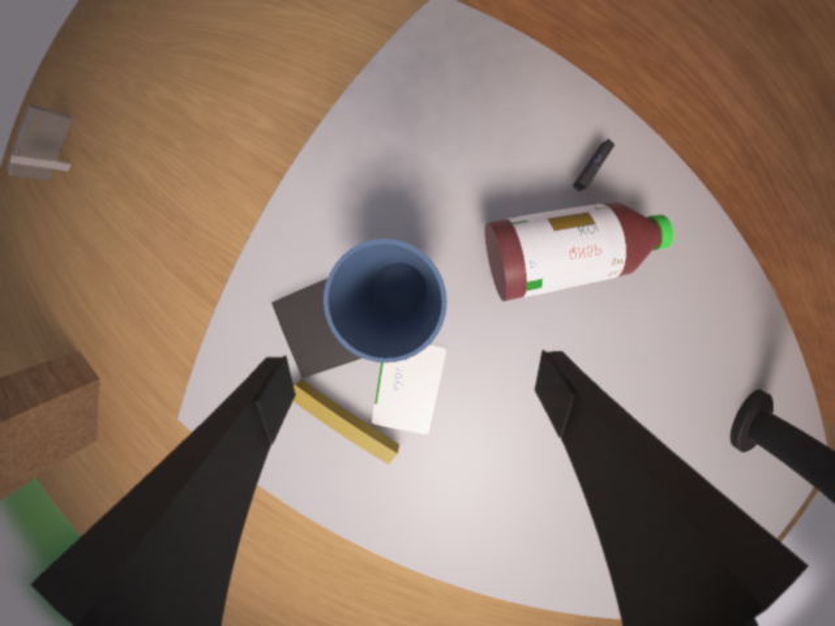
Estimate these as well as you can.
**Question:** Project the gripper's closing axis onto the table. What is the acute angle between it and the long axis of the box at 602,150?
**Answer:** About 53°

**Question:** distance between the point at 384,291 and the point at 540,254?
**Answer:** About 0.130 m

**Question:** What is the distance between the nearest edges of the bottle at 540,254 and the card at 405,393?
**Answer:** About 0.066 m

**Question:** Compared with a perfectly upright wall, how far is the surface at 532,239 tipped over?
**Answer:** About 68°

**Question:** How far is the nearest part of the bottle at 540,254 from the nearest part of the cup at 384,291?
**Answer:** About 0.044 m

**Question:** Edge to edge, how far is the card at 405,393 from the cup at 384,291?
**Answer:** About 0.016 m

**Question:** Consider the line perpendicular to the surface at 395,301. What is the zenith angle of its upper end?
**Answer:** About 0°

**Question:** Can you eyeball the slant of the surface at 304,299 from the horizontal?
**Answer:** About 0°

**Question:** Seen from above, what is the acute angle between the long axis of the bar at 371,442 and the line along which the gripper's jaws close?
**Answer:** About 36°

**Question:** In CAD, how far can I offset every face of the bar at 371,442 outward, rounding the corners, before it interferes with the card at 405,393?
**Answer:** About 0.005 m

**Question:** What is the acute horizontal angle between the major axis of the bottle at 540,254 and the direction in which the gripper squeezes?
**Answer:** About 12°

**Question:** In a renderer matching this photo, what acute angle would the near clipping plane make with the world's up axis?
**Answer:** About 81°

